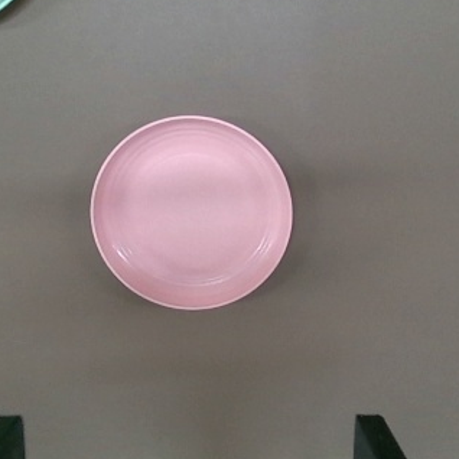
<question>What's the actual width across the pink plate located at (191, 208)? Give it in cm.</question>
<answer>19.7</answer>
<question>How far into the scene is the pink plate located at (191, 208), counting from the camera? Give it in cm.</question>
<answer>57.1</answer>
